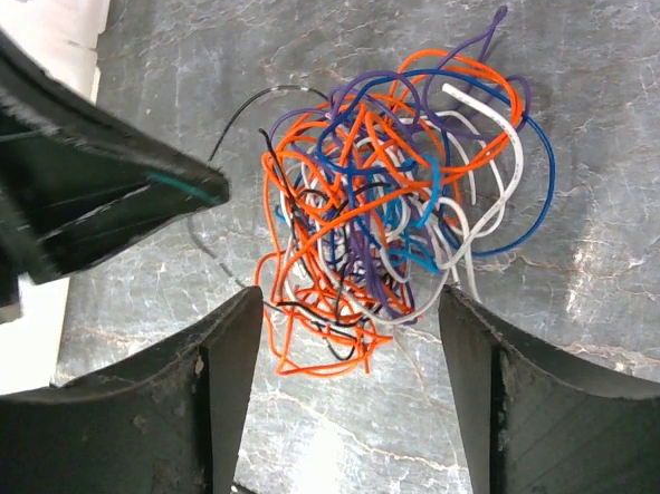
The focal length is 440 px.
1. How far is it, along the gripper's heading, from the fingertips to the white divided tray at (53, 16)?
about 153 millimeters
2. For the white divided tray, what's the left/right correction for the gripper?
151 millimeters to the left
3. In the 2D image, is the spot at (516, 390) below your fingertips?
yes
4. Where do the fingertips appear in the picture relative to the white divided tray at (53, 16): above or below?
below
